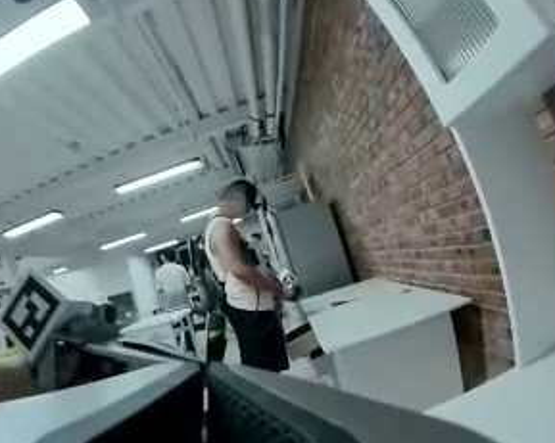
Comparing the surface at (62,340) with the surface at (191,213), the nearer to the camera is the surface at (62,340).
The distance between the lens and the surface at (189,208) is 3.99 m.
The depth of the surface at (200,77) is 2.63 m.
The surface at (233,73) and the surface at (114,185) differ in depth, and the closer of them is the surface at (233,73).
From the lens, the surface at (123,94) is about 2.38 m away.
